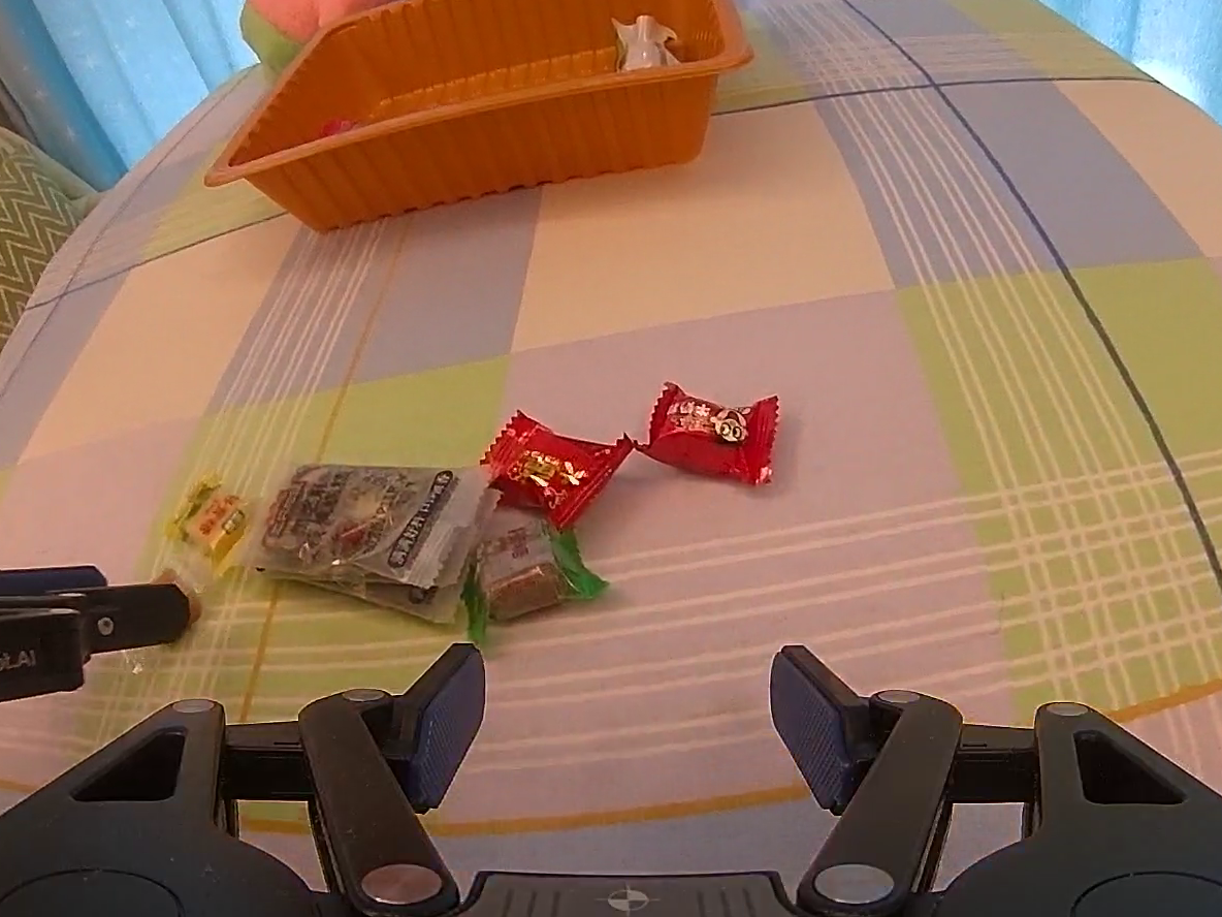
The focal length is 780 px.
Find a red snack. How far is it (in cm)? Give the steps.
Location: (700, 436)
Endpoints: (651, 426), (774, 441)
Size in the image = √((774 - 651)² + (441 - 426)²) = 124 px
True size ≈ 3.6 cm
Distance = focal length · true size / size in the image = 780 · 3.6 / 124 = 22.6 cm
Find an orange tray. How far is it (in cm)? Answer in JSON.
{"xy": [505, 49], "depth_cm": 45.1}
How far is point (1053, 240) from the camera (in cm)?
27.1
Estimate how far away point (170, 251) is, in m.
0.427
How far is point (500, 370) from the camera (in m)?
0.282
